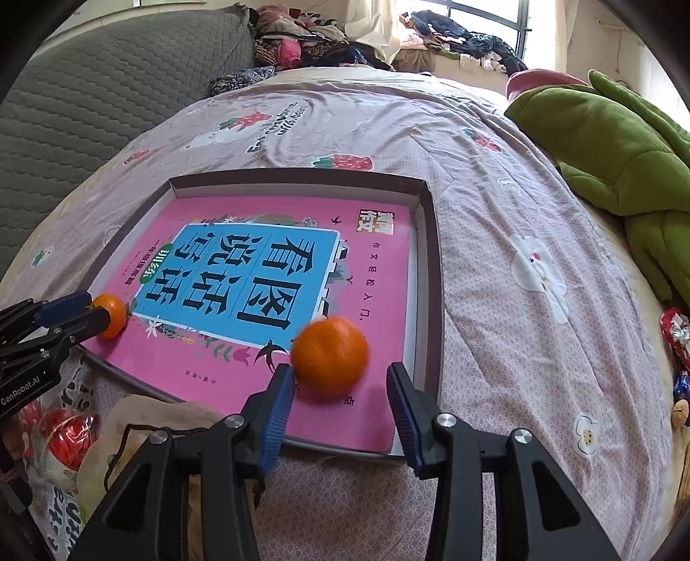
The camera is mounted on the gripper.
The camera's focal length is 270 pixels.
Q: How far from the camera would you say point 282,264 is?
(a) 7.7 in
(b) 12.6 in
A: a
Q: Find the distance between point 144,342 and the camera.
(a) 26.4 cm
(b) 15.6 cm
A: b
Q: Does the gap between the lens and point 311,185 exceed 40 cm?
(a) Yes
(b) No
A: b
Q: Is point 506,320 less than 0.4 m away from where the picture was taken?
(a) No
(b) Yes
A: b
